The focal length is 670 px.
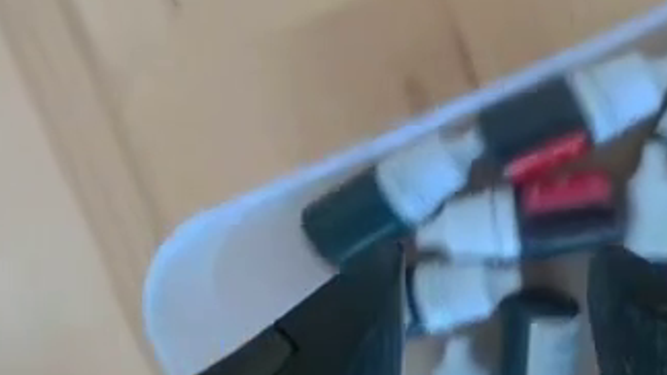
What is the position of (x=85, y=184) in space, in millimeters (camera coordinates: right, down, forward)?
(-69, -1, 201)

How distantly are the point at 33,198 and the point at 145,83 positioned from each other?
0.049 meters

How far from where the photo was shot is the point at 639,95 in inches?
5.55

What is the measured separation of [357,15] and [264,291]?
0.259ft

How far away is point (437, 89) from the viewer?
6.62 inches

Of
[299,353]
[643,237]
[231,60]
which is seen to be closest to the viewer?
[299,353]

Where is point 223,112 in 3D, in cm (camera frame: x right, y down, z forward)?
(-2.9, -2.0, 18.5)

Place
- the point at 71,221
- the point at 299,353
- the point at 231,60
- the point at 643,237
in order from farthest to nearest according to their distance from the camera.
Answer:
1. the point at 71,221
2. the point at 231,60
3. the point at 643,237
4. the point at 299,353

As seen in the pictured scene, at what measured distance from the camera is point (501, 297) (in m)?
0.162

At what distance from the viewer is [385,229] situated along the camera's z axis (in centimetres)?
16.2

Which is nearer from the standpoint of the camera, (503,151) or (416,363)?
(503,151)

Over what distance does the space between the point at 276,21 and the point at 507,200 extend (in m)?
0.075

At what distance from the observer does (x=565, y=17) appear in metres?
0.156

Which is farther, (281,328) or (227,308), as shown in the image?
(227,308)

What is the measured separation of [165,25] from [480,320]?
11.4cm

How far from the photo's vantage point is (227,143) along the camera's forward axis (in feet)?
0.613

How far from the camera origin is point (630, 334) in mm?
84

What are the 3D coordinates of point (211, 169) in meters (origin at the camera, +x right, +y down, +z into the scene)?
(-0.033, -0.005, 0.190)

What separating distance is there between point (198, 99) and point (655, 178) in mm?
119

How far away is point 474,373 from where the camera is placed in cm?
16.7

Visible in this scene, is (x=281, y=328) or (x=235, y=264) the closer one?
(x=281, y=328)

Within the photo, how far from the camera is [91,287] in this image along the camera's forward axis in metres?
0.207

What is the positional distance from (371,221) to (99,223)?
0.279 feet
